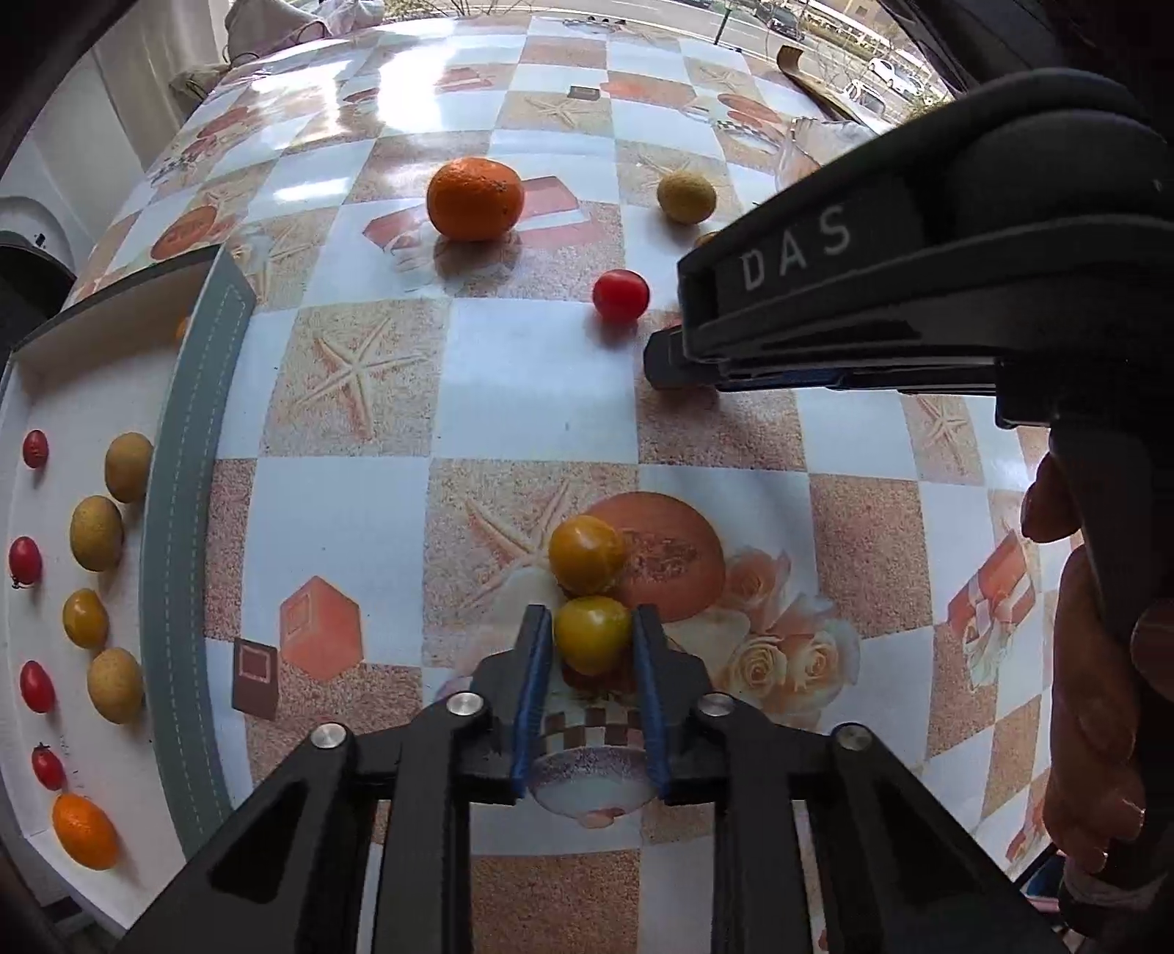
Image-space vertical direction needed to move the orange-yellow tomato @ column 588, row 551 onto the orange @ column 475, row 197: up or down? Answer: up
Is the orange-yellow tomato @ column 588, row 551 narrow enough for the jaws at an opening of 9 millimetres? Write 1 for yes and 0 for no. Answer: 0
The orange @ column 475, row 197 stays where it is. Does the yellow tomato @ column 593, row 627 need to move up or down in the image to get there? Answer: up
